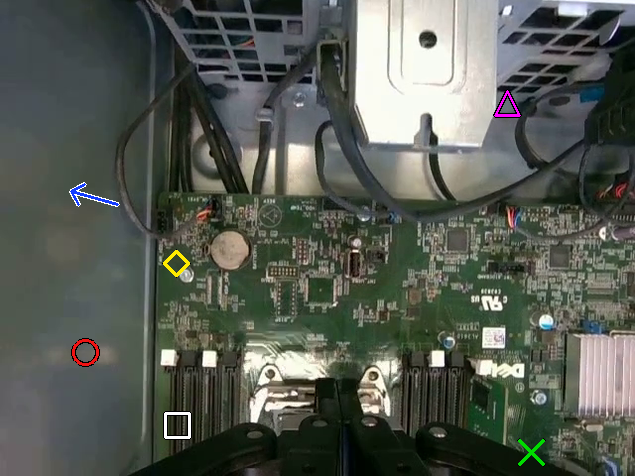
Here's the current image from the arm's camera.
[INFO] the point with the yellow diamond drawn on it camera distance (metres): 0.210
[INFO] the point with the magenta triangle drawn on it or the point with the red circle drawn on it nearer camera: point with the red circle drawn on it
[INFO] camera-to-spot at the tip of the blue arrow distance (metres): 0.136
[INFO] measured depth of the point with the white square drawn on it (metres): 0.209
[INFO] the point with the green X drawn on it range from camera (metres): 0.217
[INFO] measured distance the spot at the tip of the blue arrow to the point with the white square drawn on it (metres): 0.138
